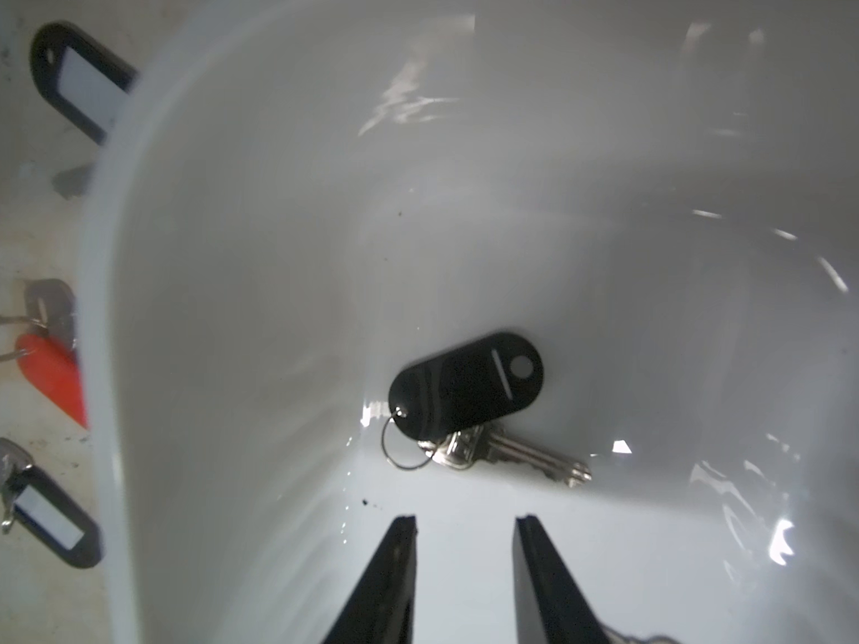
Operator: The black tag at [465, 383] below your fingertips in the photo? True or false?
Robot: False.
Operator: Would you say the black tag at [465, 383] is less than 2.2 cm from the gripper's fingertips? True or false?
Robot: False.
